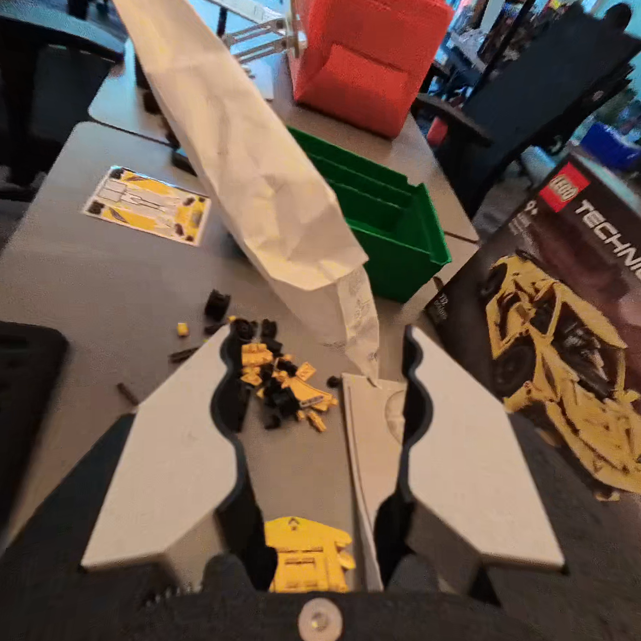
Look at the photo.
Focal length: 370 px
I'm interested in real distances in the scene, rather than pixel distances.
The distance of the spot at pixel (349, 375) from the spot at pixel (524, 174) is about 418.4 centimetres.
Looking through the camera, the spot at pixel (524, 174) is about 383.6 centimetres away.
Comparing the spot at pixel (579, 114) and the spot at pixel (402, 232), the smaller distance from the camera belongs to the spot at pixel (402, 232).
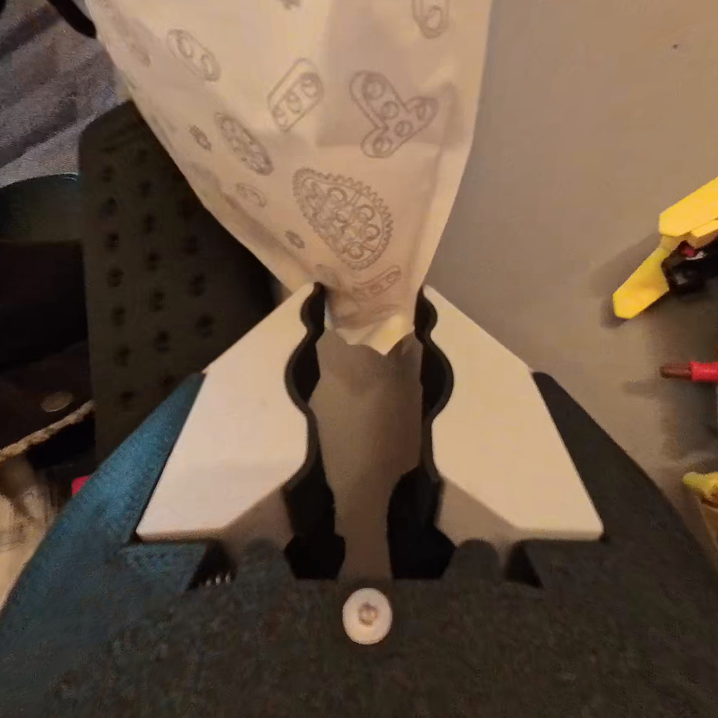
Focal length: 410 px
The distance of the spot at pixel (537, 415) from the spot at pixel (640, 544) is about 2.7 centimetres.
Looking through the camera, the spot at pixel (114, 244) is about 21.9 centimetres away.
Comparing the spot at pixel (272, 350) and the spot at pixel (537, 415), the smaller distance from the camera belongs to the spot at pixel (537, 415).
